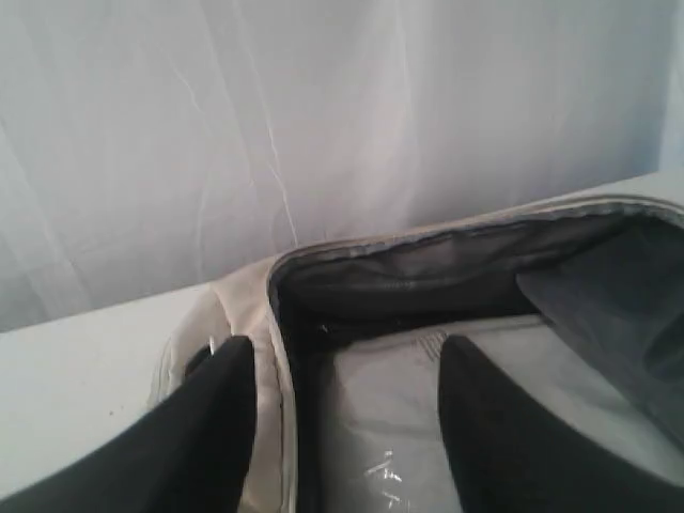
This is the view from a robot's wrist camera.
[request] The surface at <17, 73> — depth?
1) 37 centimetres
2) 109 centimetres
3) 64 centimetres
[reply] 3
[request] Let me know the depth of the surface at <347, 63>.
1) 124 centimetres
2) 73 centimetres
[reply] 2
[request] Find the depth of the surface at <152, 44>.
1) 140 centimetres
2) 66 centimetres
[reply] 2
